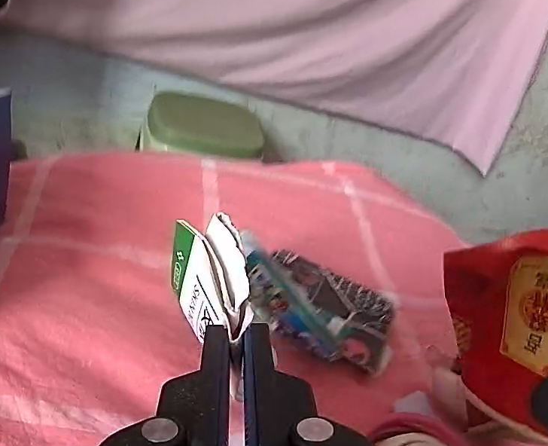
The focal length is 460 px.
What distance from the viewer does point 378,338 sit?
220 mm

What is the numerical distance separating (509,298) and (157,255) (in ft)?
0.543

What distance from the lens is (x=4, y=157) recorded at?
0.693 ft

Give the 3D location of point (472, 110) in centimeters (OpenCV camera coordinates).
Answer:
(54.0, -29.9, 114.5)

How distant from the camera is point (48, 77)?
96.0 cm

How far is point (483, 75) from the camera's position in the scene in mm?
1091

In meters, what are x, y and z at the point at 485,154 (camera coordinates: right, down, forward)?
(0.576, -0.181, 1.153)

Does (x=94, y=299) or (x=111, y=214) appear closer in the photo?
(x=94, y=299)

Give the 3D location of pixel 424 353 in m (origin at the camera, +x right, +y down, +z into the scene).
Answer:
(0.082, 0.070, 0.234)

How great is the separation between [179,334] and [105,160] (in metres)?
0.147

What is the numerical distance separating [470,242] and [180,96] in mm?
1069

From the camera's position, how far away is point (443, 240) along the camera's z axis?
1.138 feet

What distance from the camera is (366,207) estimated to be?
13.25 inches

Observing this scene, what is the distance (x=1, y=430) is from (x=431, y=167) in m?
1.304

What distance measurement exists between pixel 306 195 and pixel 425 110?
0.939m

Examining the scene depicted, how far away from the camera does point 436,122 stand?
3.832 ft

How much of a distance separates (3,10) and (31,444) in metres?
1.008

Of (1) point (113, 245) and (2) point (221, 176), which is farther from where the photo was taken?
(2) point (221, 176)

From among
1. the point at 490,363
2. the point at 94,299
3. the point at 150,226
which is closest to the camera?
the point at 490,363

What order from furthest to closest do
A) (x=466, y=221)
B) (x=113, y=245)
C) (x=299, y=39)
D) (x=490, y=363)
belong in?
(x=466, y=221), (x=299, y=39), (x=113, y=245), (x=490, y=363)

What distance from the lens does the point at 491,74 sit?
108.3 centimetres

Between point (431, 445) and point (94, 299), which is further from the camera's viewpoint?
point (94, 299)

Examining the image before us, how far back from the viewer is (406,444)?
5.84 inches
